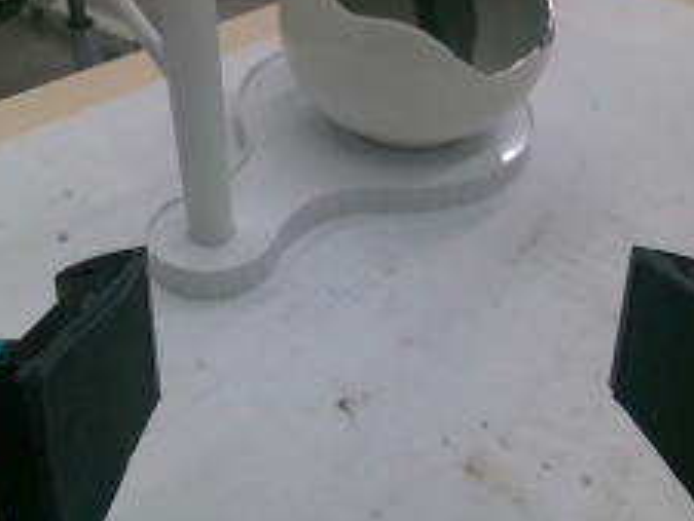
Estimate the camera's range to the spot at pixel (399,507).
Around 22 centimetres.
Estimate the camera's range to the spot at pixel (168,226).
Around 30 centimetres.
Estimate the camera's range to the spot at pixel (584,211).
Around 34 centimetres.
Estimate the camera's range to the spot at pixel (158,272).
Around 28 centimetres.
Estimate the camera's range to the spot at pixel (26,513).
Around 7 centimetres.
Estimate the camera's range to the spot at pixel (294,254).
Around 30 centimetres.
